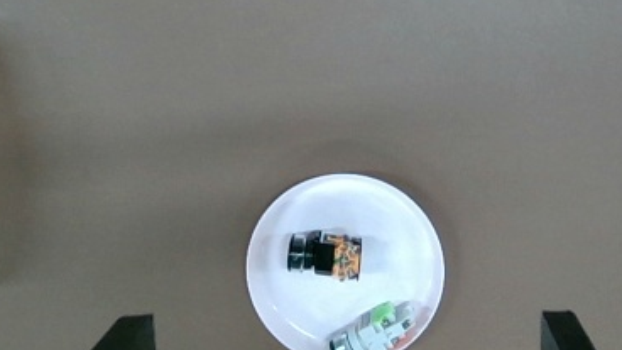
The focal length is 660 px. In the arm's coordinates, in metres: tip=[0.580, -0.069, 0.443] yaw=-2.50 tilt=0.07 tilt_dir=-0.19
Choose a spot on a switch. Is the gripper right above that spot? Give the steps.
Switch: at (325, 256)
Where the gripper would land: (396, 119)
Error right in the picture ≈ -0.065 m
Error up in the picture ≈ -0.120 m
Picture right, in the arm's axes = (cos(yaw), sin(yaw)) = (cos(-2.50), sin(-2.50)) = (-0.801, -0.598)
Picture up, in the arm's axes = (-sin(yaw), cos(yaw)) = (0.598, -0.801)
Move = error right * picture right + error up * picture up = -0.065 * (-0.801, -0.598) + (-0.120) * (0.598, -0.801) = (-0.020, 0.135) m
Target = tip + move = (0.580, -0.069) + (-0.020, 0.135) = (0.560, 0.066) m
Length of the move = sqrt((-0.020)^2 + 0.135^2) = 0.136 m
Lined up (within 0.02 m)? 0.136 >= 0.02, so no
